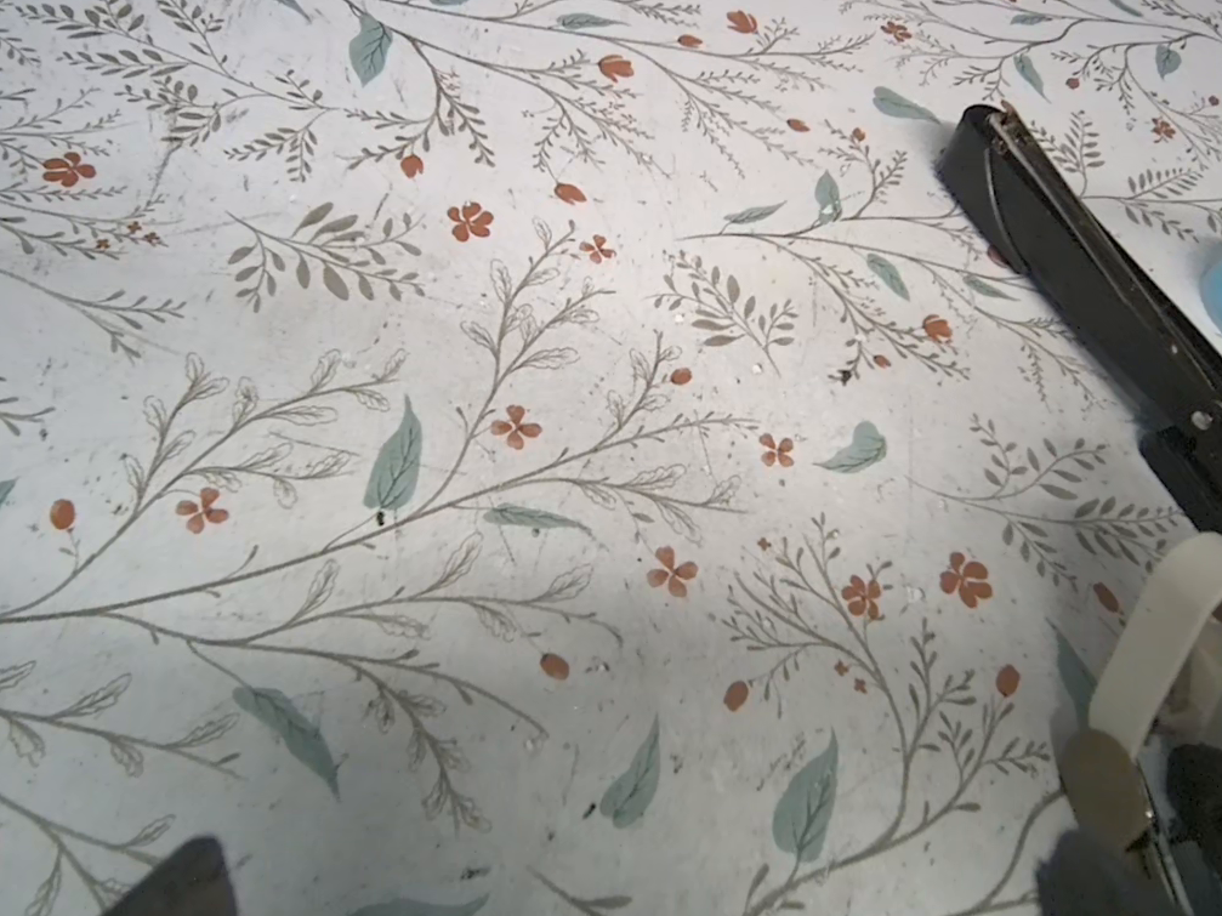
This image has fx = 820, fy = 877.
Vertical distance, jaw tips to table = 11 centimetres
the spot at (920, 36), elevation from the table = 0 centimetres
